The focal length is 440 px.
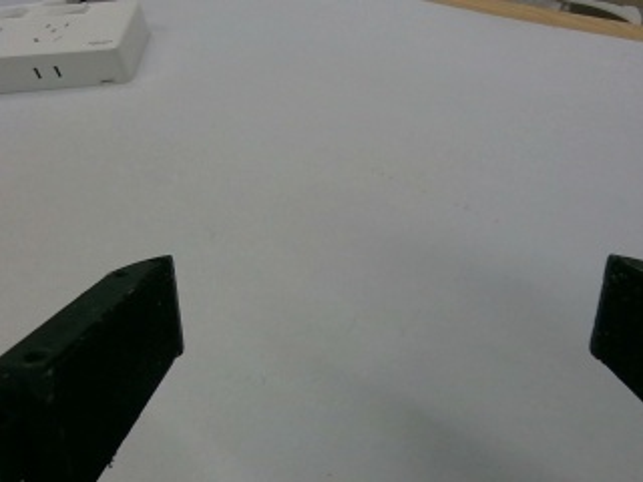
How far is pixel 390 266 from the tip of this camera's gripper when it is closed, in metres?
0.066

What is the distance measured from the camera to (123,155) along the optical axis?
23.8 centimetres

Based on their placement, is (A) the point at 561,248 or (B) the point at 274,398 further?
(A) the point at 561,248

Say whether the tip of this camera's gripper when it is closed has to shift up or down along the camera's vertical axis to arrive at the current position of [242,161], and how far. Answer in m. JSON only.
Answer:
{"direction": "up", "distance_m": 0.050}

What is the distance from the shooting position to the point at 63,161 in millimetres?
238

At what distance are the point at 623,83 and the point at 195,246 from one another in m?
0.274

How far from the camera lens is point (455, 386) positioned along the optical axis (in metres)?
0.140

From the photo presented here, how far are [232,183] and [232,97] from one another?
0.276ft

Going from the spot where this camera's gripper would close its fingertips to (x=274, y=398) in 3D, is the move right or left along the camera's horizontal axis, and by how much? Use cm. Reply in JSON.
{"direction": "left", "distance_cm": 3.0}

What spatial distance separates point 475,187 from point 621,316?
127 millimetres

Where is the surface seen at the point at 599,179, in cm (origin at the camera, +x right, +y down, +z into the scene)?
(13.6, -3.0, 20.4)

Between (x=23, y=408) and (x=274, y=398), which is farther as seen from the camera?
(x=274, y=398)

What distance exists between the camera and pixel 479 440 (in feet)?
0.420

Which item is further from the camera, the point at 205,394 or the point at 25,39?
the point at 25,39

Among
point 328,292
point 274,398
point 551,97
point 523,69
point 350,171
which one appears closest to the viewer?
point 274,398

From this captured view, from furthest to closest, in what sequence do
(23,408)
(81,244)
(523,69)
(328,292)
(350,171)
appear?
(523,69) → (350,171) → (81,244) → (328,292) → (23,408)

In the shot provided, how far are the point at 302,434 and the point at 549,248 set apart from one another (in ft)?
0.407

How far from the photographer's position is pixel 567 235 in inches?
7.13

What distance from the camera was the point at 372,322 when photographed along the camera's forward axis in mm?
159

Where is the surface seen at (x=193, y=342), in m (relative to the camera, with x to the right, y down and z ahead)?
(-0.045, 0.036, 0.158)

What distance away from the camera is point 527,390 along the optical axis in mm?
137

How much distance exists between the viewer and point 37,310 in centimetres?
17.2

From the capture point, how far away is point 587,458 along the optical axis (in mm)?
122

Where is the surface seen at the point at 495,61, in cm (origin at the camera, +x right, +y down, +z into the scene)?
(11.9, -12.3, 29.0)

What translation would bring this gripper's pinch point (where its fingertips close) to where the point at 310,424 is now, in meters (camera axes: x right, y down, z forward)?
(-0.018, 0.049, 0.024)

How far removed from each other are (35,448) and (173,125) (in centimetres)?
22.5

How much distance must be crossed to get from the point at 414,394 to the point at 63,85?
293 millimetres
